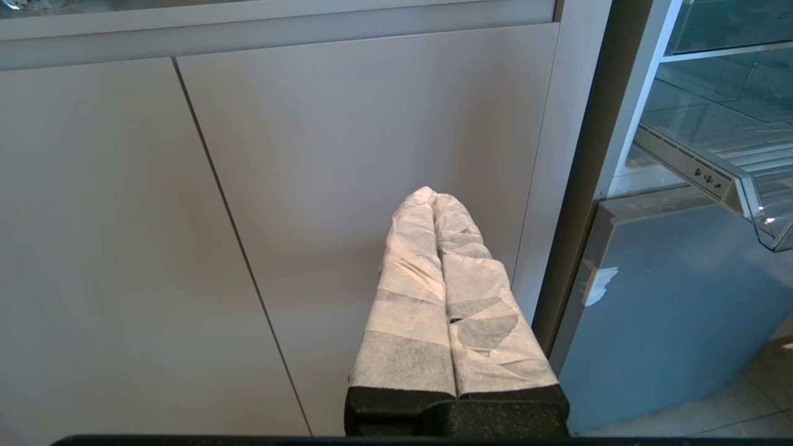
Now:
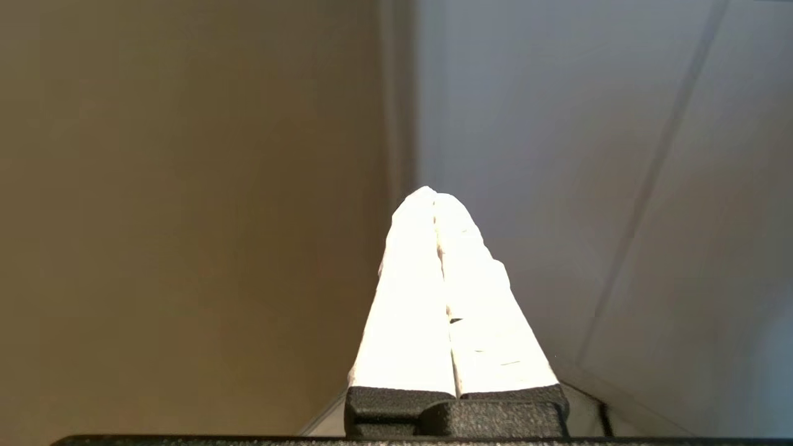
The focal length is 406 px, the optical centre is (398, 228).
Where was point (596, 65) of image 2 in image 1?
[448, 83]
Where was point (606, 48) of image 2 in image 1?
[454, 65]
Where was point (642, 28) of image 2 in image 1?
[484, 43]
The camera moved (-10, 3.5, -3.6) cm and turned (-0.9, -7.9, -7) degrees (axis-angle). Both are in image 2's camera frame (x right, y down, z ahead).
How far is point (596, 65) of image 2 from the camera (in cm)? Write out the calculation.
In image 1: (448, 83)
Lens distortion: small
Corrected for the turn = (448, 83) rotated by (0.9, 7.9, 7) degrees = (525, 82)
Disparity in x = 525 − 596 = -71 px
Pixels from centre = 525 − 398 = 127 px
Depth = (focal length × move right − pixels from centre × move ahead) / disparity = (406 × (-10) − 127 × (-3.6)) / (-71) = (-4060 − (-457.2)) / (-71) = -3602.8 / (-71) = 50.7 cm
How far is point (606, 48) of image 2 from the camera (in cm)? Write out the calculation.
In image 1: (454, 65)
Lens distortion: small
Corrected for the turn = (454, 65) rotated by (0.9, 7.9, 7) degrees = (534, 64)
Disparity in x = 534 − 606 = -72 px
Pixels from centre = 534 − 398 = 136 px
Depth = (focal length × move right − pixels from centre × move ahead) / disparity = (406 × (-10) − 136 × (-3.6)) / (-72) = (-4060 − (-489.6)) / (-72) = -3570.4 / (-72) = 49.6 cm
